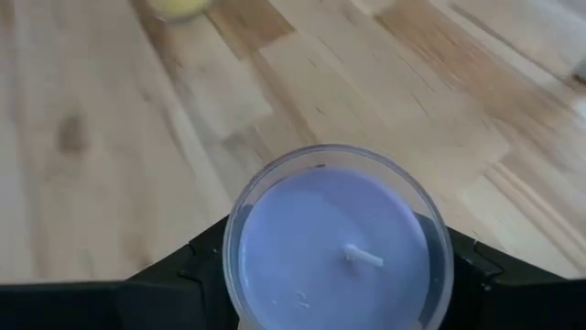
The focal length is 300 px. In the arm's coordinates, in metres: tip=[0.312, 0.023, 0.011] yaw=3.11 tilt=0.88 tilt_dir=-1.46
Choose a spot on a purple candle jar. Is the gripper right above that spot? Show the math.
Purple candle jar: pixel (337, 240)
Where the gripper would land: (325, 216)
Offset right in the picture ~ 0.005 m
Offset up in the picture ~ -0.018 m
Picture right, in the arm's axes = (cos(yaw), sin(yaw)) = (cos(3.11), sin(3.11)) = (-1.000, 0.032)
Picture up, in the arm's axes = (-sin(yaw), cos(yaw)) = (-0.032, -1.000)
Move = offset right * picture right + offset up * picture up = 0.005 * (-1.000, 0.032) + (-0.018) * (-0.032, -1.000) = (-0.004, 0.018) m
Target = tip + move = (0.312, 0.023) + (-0.004, 0.018) = (0.308, 0.041) m
Distance to move = sqrt((-0.004)**2 + 0.018**2) = 0.018 m
Lined up (within 0.02 m)? 0.018 < 0.02, so yes
